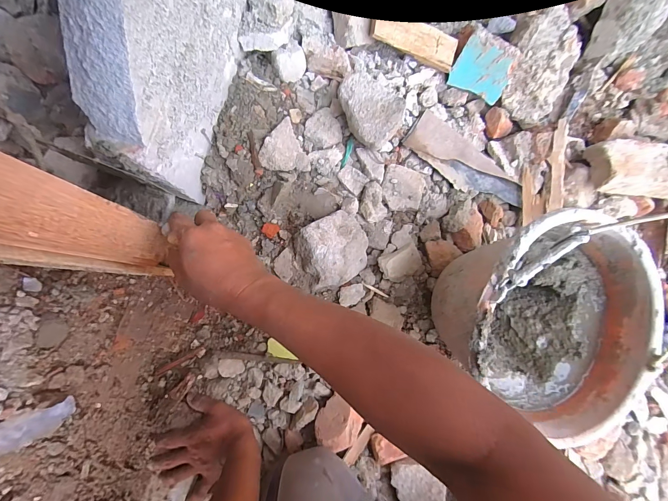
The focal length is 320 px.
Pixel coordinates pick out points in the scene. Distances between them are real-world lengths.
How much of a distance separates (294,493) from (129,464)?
0.977ft

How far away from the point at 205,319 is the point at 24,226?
13.44 inches

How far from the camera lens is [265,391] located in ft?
1.643

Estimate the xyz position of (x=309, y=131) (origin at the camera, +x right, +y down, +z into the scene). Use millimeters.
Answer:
(-40, -195, 521)

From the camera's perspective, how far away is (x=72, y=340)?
1.666 feet

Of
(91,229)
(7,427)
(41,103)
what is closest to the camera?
(91,229)

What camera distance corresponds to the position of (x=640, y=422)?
612mm

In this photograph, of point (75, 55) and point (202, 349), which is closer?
point (75, 55)

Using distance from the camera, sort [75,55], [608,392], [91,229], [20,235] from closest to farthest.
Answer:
1. [20,235]
2. [91,229]
3. [75,55]
4. [608,392]

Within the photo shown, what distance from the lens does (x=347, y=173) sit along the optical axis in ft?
1.741

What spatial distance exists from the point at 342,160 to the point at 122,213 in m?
0.338

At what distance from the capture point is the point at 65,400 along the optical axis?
0.488 meters

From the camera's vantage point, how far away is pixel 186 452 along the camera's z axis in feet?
1.504

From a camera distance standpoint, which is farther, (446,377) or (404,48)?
(404,48)

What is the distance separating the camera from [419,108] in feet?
1.895

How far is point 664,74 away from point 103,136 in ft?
3.860

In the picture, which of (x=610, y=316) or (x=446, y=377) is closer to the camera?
(x=446, y=377)

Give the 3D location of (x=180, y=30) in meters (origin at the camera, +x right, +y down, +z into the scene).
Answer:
(-0.166, -0.238, 0.344)

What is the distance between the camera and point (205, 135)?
0.469 metres

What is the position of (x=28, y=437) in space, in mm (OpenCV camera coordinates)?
(-458, 280, 476)

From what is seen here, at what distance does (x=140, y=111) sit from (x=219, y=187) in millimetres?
196

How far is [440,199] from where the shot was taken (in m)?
0.569

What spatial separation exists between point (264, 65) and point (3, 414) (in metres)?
0.654
